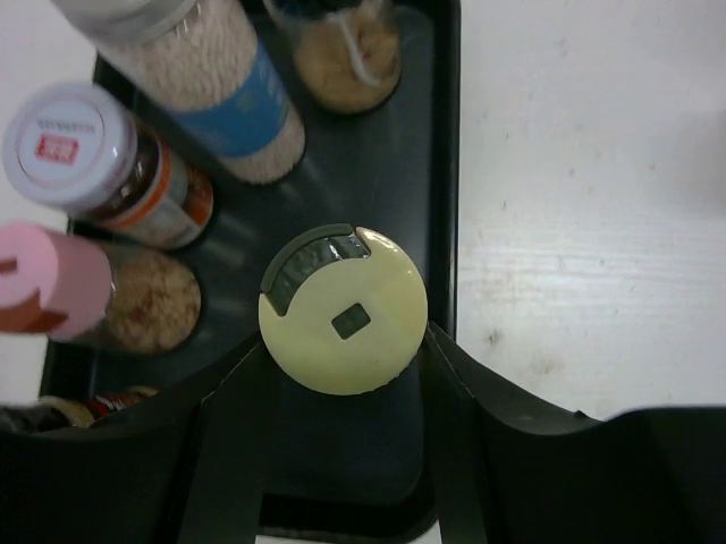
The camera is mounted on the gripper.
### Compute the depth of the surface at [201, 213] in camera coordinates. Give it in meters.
0.273 meters

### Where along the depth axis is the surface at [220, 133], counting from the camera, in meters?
0.221 meters

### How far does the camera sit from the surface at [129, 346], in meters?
0.241 meters

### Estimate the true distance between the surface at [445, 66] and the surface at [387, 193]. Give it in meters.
0.085 meters

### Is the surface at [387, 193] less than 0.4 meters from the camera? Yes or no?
yes

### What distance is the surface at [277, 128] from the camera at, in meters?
0.244 meters

